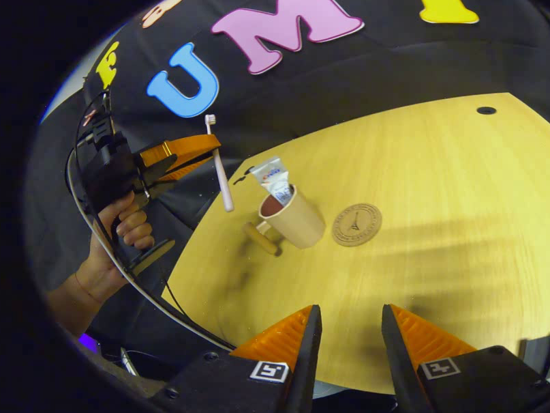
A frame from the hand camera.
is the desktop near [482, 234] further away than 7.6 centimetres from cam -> yes
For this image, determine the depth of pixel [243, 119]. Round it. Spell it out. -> seventy-six centimetres
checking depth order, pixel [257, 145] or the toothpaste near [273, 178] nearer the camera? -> the toothpaste near [273, 178]
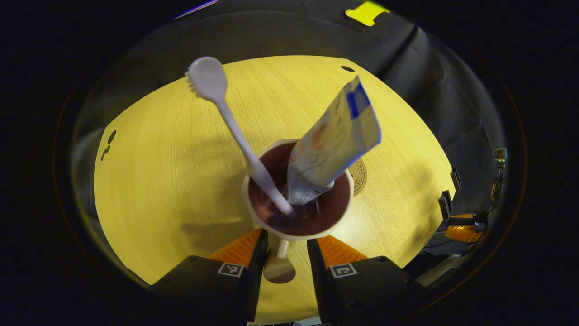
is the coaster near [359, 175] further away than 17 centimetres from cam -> yes
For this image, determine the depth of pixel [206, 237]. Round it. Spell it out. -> fifteen centimetres
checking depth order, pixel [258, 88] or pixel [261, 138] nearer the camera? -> pixel [261, 138]
